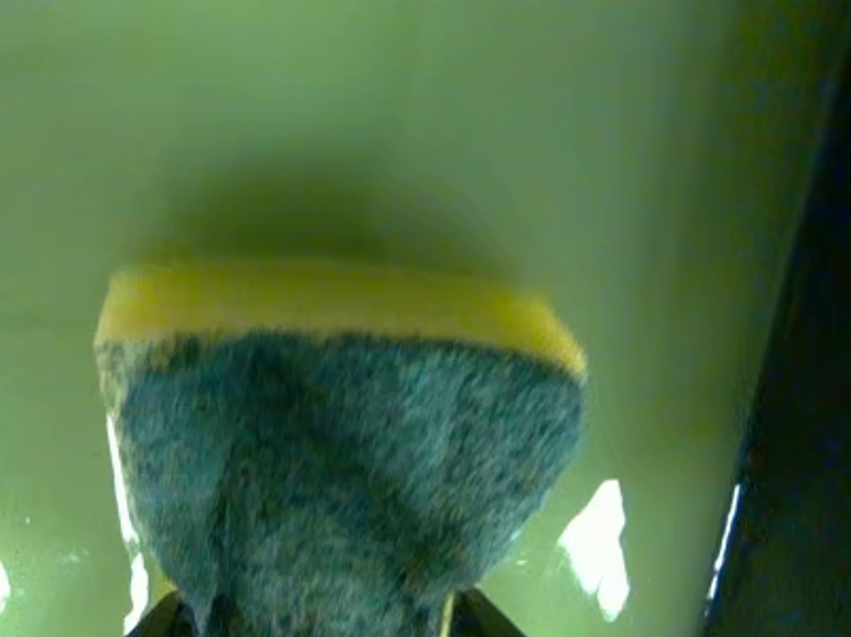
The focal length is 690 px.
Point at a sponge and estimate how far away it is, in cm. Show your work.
Pixel: (335, 466)
Edges: (123, 511), (536, 511)
Apparent size = 536 − 123 = 413 px
Actual size ≈ 5.2 cm
Depth = focal length × actual size ÷ apparent size = 690 × 5.2 ÷ 413 = 8.7 cm
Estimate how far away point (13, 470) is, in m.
0.100
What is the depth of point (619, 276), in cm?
9.3
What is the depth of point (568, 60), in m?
0.082
